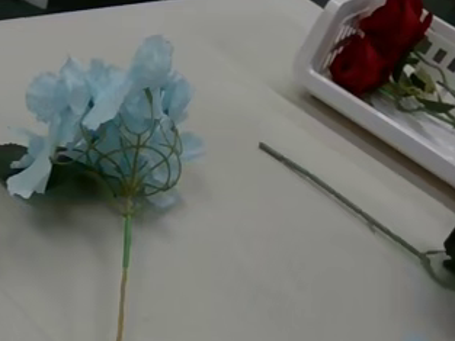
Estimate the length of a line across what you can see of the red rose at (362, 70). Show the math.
Physical size ≈ 7.5 cm
Edge pixels: (339, 49), (380, 86)
Apparent size = √((380 − 339)² + (86 − 49)²) = 55 px
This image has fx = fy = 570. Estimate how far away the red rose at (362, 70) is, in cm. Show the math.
Distance = focal length × physical size ÷ apparent size = 570 × 7.5 ÷ 55 = 77.7 cm
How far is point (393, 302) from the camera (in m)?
0.485
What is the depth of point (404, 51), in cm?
74.9
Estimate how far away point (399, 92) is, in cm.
77.5
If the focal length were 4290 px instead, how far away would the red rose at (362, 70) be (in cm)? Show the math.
Distance = focal length × physical size ÷ apparent size = 4290 × 7.5 ÷ 55 = 585.0 cm
